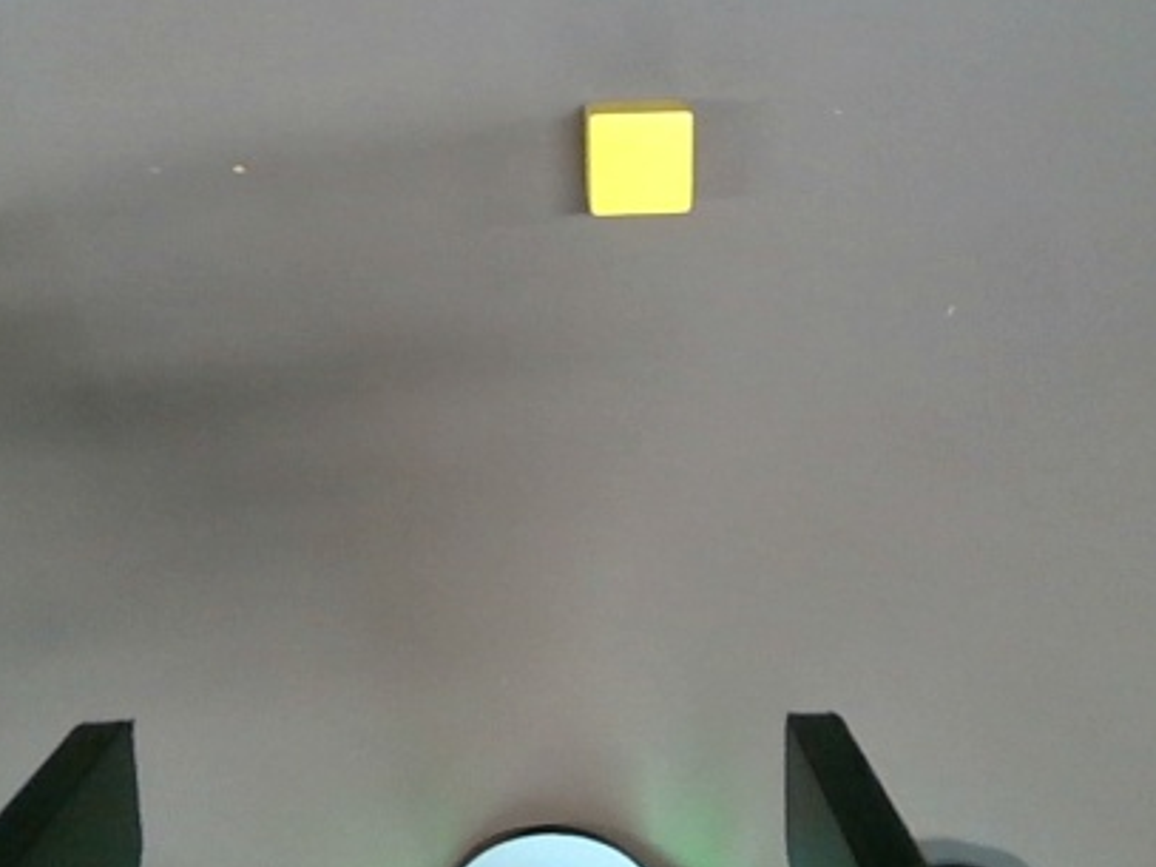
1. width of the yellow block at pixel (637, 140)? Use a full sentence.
The yellow block at pixel (637, 140) measures 5.1 centimetres across.
